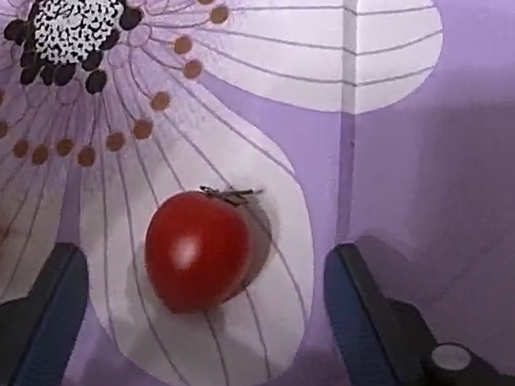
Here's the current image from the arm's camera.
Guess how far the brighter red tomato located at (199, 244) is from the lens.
Relative to the camera, the brighter red tomato located at (199, 244) sits at a depth of 12 cm.
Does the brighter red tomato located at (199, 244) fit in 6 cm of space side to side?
yes
